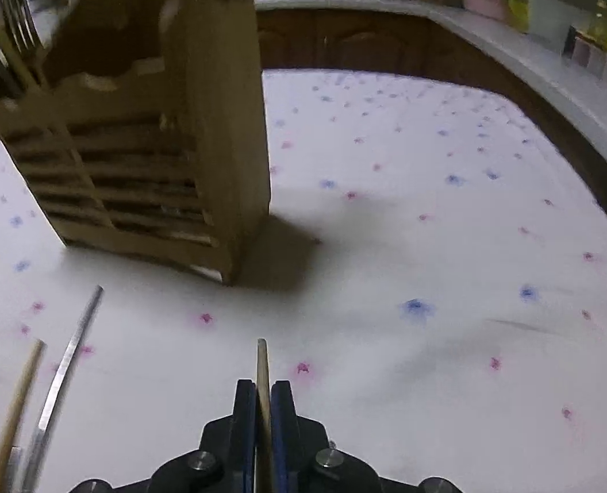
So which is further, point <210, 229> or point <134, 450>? Point <210, 229>.
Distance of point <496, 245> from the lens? Approximately 0.198 meters.
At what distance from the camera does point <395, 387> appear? Approximately 0.139 meters.
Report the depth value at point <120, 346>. Approximately 0.153 meters.
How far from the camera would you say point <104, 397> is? Approximately 0.133 meters.
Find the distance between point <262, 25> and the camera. Approximately 0.975 meters.
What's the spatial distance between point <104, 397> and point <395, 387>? Approximately 0.132 meters.
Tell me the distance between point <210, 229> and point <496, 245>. Approximately 0.168 meters.
